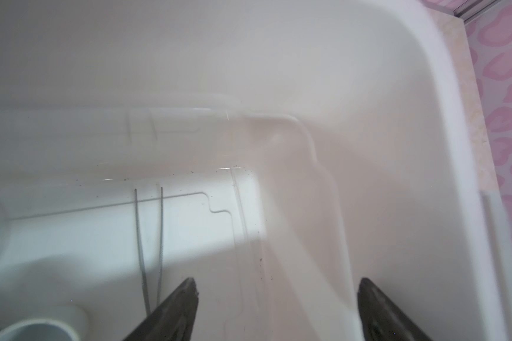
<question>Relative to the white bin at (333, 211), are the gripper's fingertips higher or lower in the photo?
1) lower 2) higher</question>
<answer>1)</answer>
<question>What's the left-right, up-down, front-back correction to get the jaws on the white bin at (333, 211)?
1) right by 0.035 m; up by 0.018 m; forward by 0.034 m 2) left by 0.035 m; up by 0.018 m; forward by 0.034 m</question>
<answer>1)</answer>
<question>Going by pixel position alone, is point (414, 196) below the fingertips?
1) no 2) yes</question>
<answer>1)</answer>
